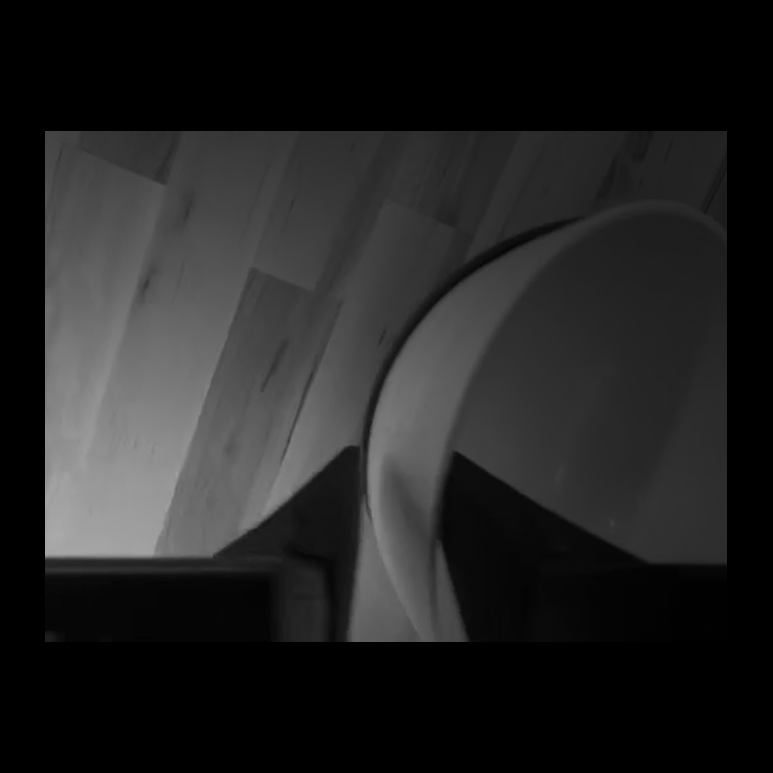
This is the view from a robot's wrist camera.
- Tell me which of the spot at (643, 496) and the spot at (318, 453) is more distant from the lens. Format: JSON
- {"answer": "spot at (318, 453)"}
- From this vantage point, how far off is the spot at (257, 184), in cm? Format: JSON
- {"answer_cm": 19.5}
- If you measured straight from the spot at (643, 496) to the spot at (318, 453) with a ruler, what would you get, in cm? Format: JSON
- {"answer_cm": 14.0}
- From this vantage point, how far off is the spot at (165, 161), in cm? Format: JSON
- {"answer_cm": 18.9}
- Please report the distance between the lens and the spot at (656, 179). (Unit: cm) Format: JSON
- {"answer_cm": 21.4}
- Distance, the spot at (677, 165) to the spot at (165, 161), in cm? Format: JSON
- {"answer_cm": 22.7}
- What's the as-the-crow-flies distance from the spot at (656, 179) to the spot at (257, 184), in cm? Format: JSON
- {"answer_cm": 18.0}
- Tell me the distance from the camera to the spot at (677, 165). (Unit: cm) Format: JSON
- {"answer_cm": 21.4}
